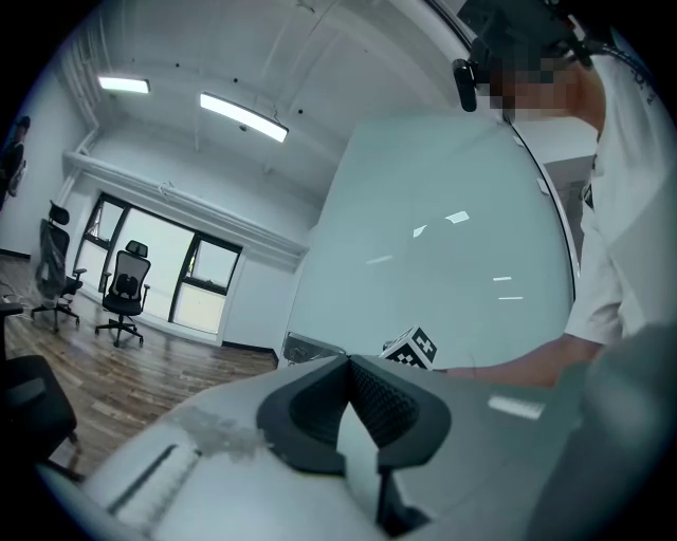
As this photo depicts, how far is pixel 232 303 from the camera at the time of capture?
7.055 feet

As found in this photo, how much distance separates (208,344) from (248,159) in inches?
121.54

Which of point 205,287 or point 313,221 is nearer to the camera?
point 205,287

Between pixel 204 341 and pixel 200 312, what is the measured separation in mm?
471

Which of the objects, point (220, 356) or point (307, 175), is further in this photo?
point (307, 175)

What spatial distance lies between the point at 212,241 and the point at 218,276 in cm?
57.4

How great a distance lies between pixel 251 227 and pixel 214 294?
1232 mm

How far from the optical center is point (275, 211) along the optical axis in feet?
8.29

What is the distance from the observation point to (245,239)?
228.9cm

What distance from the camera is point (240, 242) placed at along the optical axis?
227.0cm

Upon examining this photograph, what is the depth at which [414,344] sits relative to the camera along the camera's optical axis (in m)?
0.20

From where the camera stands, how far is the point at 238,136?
175.4cm

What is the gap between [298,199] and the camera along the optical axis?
2.79m

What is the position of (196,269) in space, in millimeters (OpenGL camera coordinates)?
(-2287, 45, -2023)

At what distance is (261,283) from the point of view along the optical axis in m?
2.44

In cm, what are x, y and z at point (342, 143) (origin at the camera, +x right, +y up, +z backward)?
(1.7, 186.5, -192.5)
